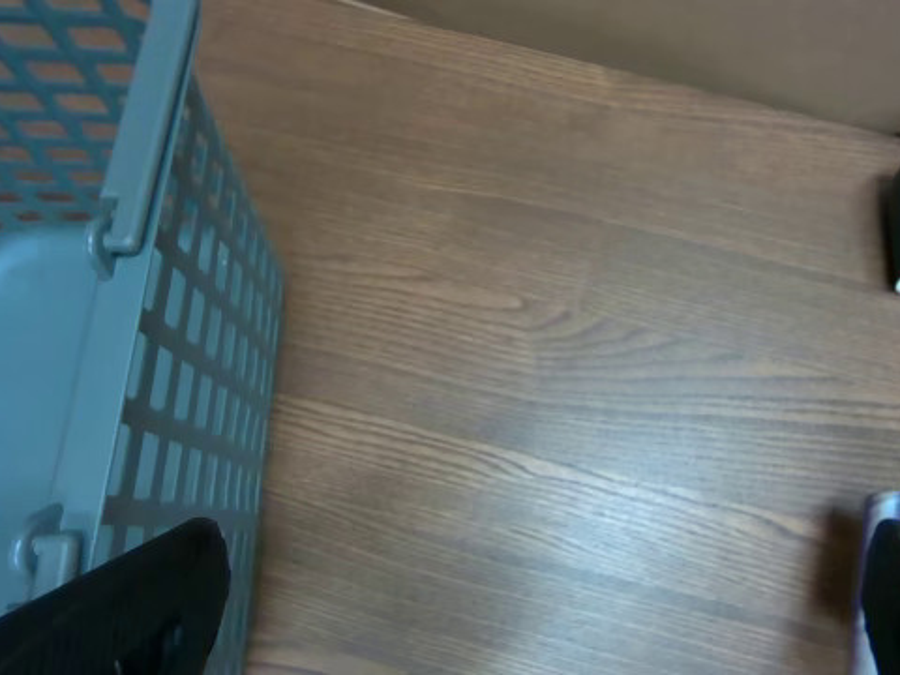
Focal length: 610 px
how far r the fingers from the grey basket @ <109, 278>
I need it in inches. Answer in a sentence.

Measured at the fingertips, my distance to the grey basket @ <109, 278> is 7.6 in.

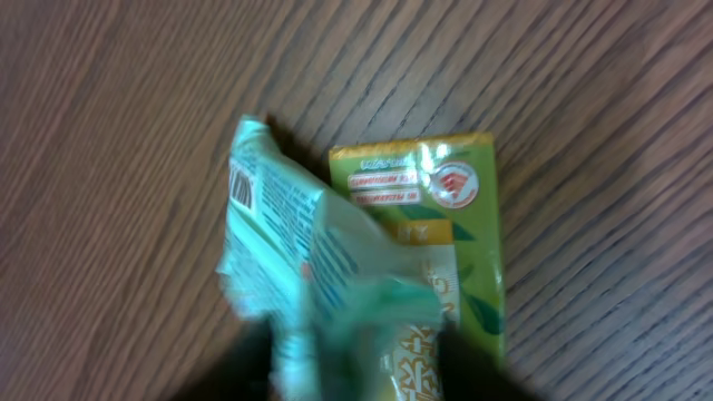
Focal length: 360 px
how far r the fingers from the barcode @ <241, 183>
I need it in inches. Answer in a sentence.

Measured at the fingertips, my distance to the barcode @ <241, 183> is 3.2 in.

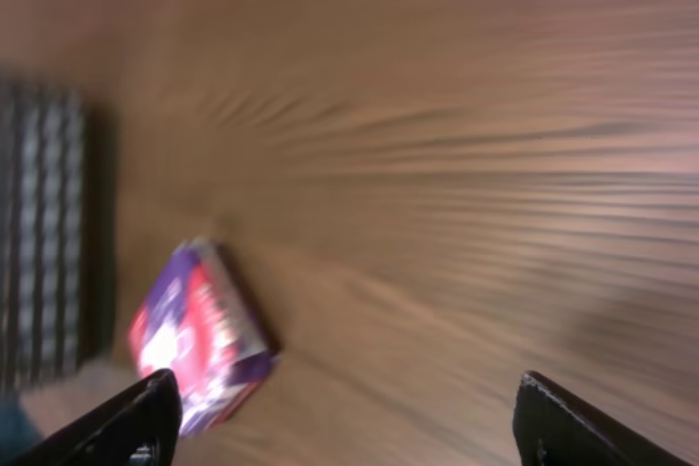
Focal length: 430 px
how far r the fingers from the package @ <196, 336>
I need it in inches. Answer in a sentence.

Measured at the fingertips, my distance to the package @ <196, 336> is 10.5 in.

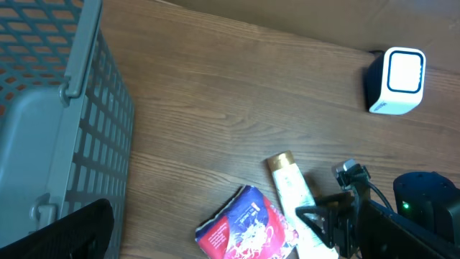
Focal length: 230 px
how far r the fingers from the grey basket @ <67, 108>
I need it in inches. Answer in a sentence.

Measured at the fingertips, my distance to the grey basket @ <67, 108> is 7.6 in.

